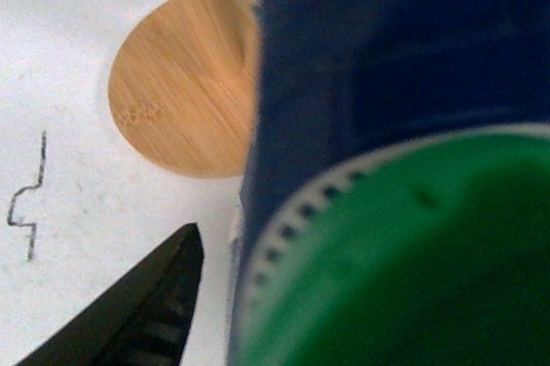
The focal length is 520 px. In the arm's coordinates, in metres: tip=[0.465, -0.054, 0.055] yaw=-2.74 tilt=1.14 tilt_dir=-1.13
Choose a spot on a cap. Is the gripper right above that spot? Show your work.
Cap: at (492, 294)
Spot straight below the gripper: (382, 229)
Offset right in the picture ≈ 0.015 m
Offset up in the picture ≈ -0.017 m
Picture right, in the arm's axes = (cos(yaw), sin(yaw)) = (cos(-2.74), sin(-2.74)) = (-0.920, -0.391)
Picture up, in the arm's axes = (-sin(yaw), cos(yaw)) = (0.391, -0.920)
Move = offset right × picture right + offset up × picture up = 0.015 × (-0.920, -0.391) + (-0.017) × (0.391, -0.920) = (-0.020, 0.010) m
New position = tip + move = (0.465, -0.054) + (-0.020, 0.010) = (0.445, -0.044) m
Distance to move = √((-0.020)² + 0.010²) = 0.022 m
Lined up (within 0.02 m)? 0.022 ≥ 0.02, so no
